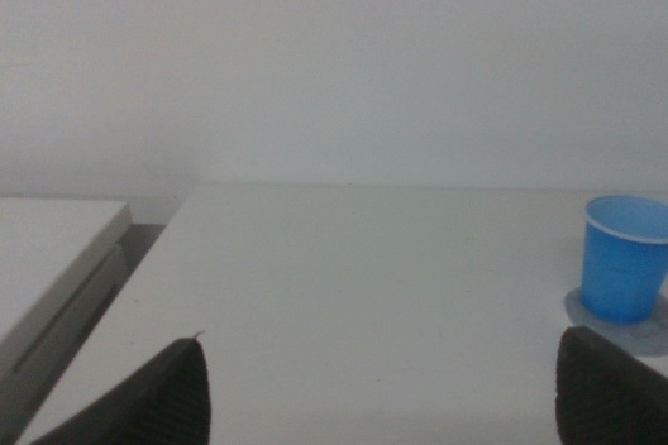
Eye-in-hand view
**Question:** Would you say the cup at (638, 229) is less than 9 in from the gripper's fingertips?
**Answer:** No.

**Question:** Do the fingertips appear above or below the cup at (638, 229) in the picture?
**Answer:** Below.

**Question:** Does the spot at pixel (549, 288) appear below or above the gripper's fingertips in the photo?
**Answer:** Above.

